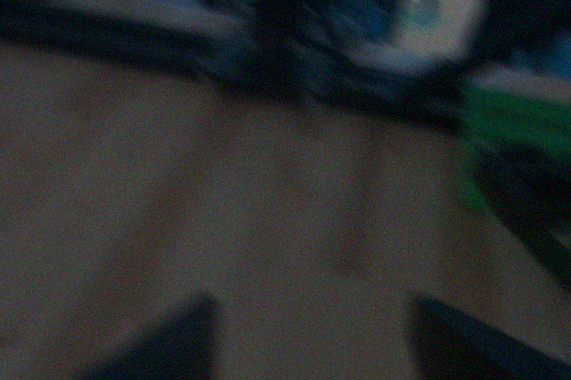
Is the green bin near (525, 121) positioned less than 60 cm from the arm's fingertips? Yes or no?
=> yes
